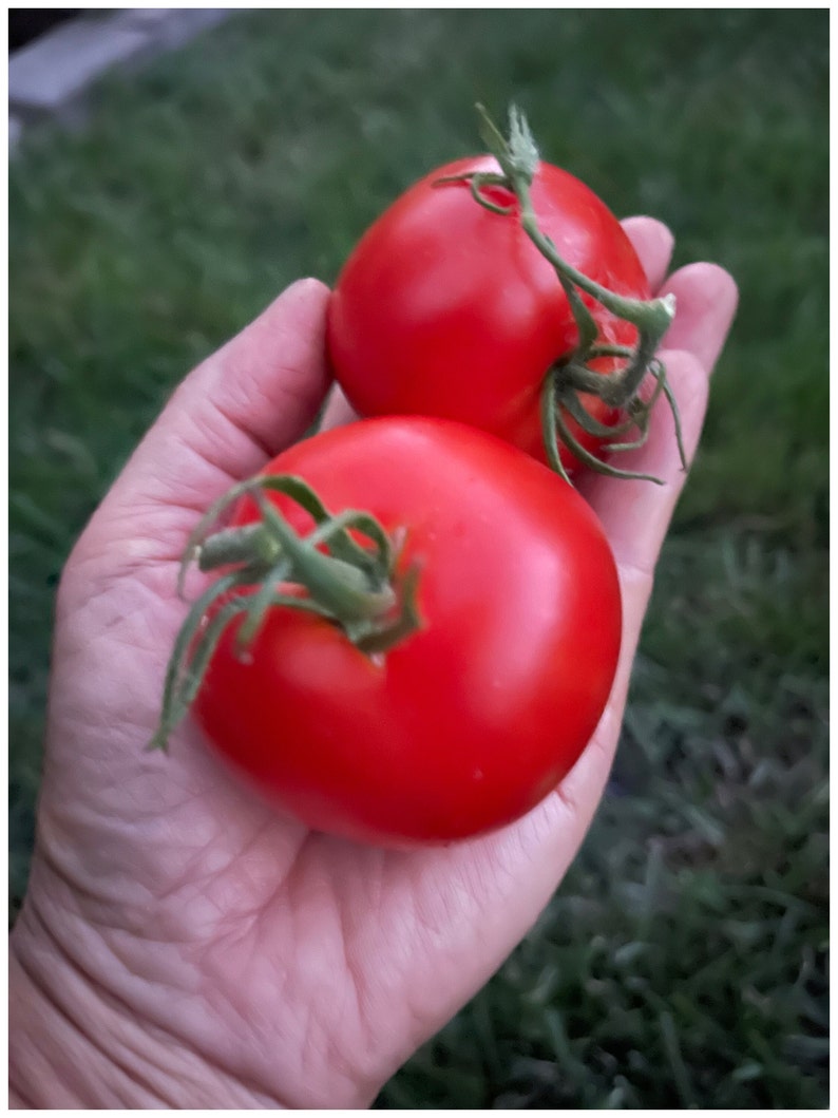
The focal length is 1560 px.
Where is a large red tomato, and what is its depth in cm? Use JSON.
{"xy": [442, 676], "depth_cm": 23.7}
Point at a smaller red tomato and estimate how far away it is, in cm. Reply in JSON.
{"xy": [476, 303], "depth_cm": 27.4}
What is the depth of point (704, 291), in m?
0.366
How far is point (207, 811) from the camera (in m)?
0.292
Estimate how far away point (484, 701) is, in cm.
24.0
